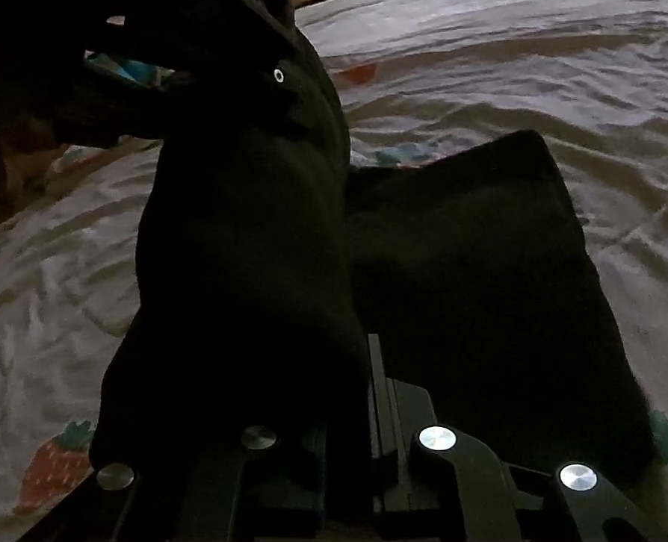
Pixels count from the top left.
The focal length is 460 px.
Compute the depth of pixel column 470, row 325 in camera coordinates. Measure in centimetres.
18.1 cm.
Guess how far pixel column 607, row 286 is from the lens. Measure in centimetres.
18.6 cm.
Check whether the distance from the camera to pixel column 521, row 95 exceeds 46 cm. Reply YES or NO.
NO.
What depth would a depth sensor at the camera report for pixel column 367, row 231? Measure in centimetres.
24.8 cm.
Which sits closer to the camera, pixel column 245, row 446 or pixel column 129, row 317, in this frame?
Pixel column 245, row 446.
